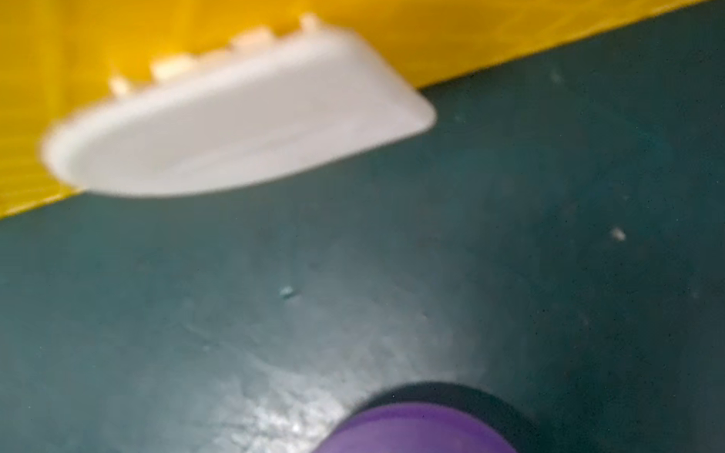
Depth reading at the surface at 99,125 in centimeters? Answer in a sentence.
In camera coordinates, the surface at 99,125 has a depth of 6.7cm.

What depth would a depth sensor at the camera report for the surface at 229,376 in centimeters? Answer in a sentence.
From the lens, the surface at 229,376 is about 11.1cm away.

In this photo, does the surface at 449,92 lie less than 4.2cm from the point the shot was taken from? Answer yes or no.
No

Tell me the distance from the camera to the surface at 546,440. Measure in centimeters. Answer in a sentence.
In camera coordinates, the surface at 546,440 has a depth of 9.2cm.

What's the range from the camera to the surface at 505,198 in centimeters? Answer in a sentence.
The photo places the surface at 505,198 at a depth of 9.4cm.

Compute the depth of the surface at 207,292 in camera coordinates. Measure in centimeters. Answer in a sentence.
Along the camera's viewing axis, the surface at 207,292 is 11.2cm out.

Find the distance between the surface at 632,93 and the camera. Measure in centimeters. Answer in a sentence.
From the look of it, the surface at 632,93 is 8.8cm from the camera.

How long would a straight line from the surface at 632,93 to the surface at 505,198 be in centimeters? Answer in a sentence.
The surface at 632,93 and the surface at 505,198 sit about 2.8cm from each other.

